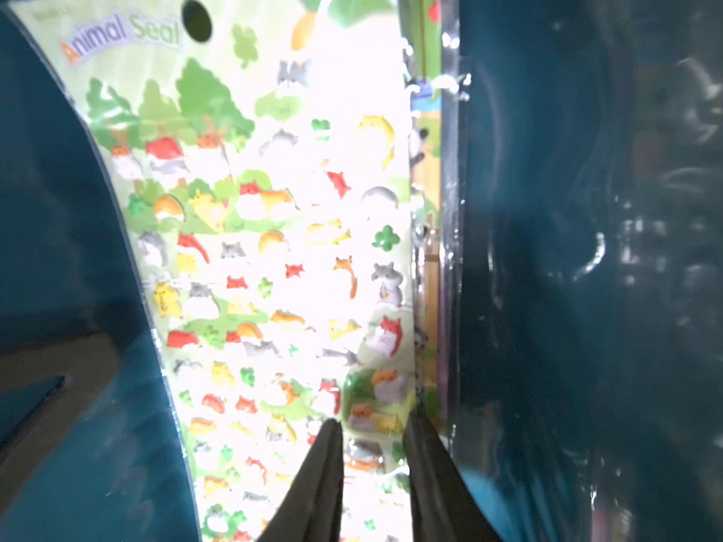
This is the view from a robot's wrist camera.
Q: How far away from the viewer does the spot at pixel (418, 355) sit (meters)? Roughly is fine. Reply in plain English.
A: From the viewpoint of this photo, the spot at pixel (418, 355) is 0.10m away.
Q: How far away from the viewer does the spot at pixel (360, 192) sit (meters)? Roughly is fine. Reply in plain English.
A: From the viewpoint of this photo, the spot at pixel (360, 192) is 0.09m away.
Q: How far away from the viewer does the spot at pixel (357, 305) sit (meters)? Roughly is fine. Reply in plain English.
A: From the viewpoint of this photo, the spot at pixel (357, 305) is 0.10m away.
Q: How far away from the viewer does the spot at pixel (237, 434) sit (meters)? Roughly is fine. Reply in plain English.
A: From the viewpoint of this photo, the spot at pixel (237, 434) is 0.13m away.
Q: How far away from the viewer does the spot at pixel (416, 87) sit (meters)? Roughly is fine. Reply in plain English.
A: From the viewpoint of this photo, the spot at pixel (416, 87) is 0.08m away.
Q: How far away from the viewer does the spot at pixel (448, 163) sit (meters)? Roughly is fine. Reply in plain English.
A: From the viewpoint of this photo, the spot at pixel (448, 163) is 0.08m away.
